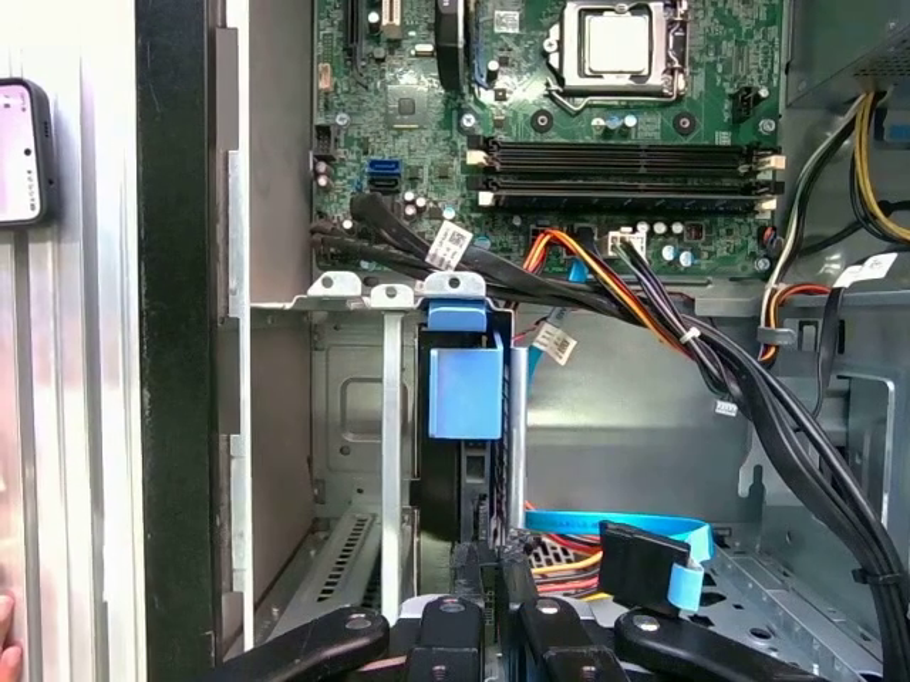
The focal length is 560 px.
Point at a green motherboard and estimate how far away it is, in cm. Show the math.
Position in the image: (384, 105)
Edge pixels: (332, 134), (777, 138)
Size in pixels = √((777 − 332)² + (138 − 134)²) = 445 px
Actual size ≈ 23.6 cm
Distance from the camera = focal length × actual size / size in pixels = 560 × 23.6 / 445 = 29.7 cm
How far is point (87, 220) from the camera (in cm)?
31.7
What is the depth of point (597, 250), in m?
0.279
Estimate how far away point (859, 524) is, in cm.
19.5
